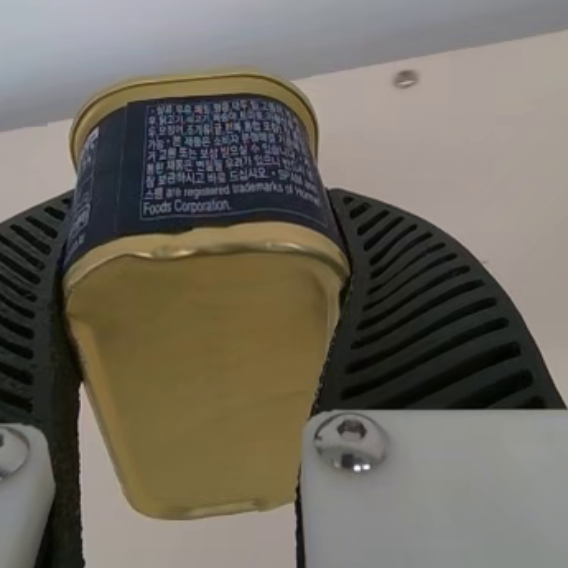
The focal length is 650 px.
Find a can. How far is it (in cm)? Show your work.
Position in the image: (204, 356)
Endpoints: (65, 306), (344, 287)
Span in pixels = sqrt((344 - 65)^2 + (306 - 287)^2) = 280 px
Actual span ≈ 4.1 cm
Distance = focal length * actual span / span in pixels = 650 * 4.1 / 280 = 9.5 cm
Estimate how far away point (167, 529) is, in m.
0.290
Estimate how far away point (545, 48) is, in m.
0.369
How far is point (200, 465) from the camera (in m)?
0.119
